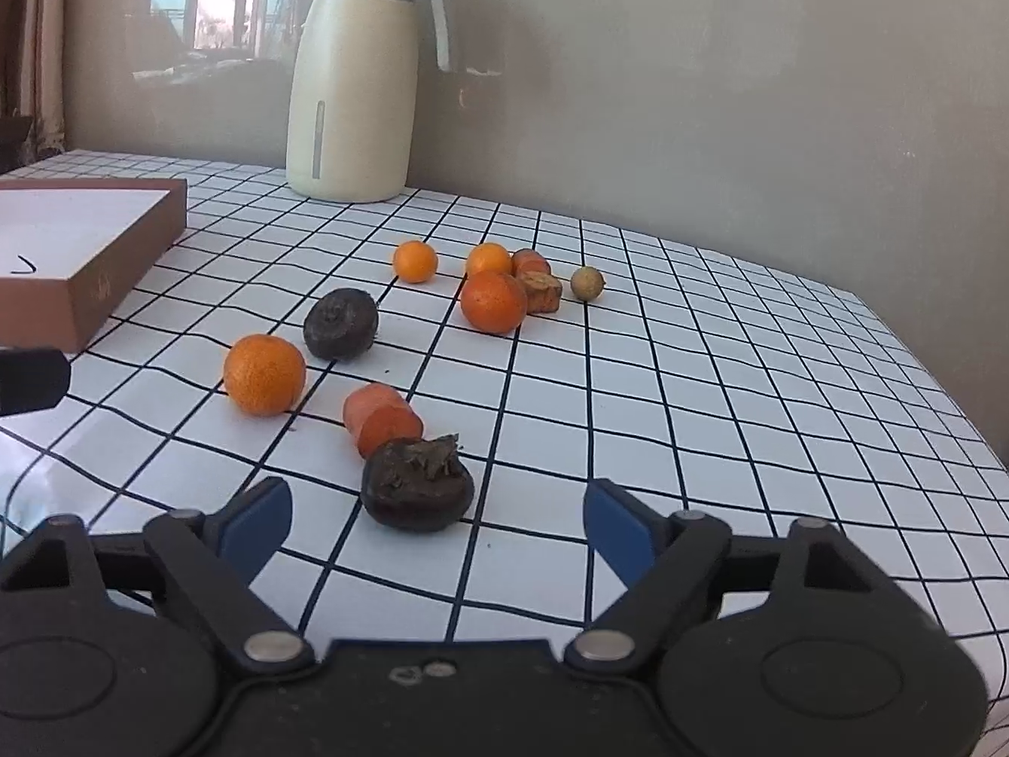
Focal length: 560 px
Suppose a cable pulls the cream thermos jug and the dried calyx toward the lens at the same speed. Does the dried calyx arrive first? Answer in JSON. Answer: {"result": "yes"}
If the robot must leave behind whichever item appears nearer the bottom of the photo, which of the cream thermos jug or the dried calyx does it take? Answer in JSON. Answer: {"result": "the cream thermos jug"}
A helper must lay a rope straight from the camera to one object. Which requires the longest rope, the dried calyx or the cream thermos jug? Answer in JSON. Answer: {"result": "the cream thermos jug"}
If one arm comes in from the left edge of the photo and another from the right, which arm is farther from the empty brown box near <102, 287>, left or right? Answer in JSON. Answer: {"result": "right"}
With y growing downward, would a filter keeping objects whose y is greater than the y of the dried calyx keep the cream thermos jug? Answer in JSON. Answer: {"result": "no"}
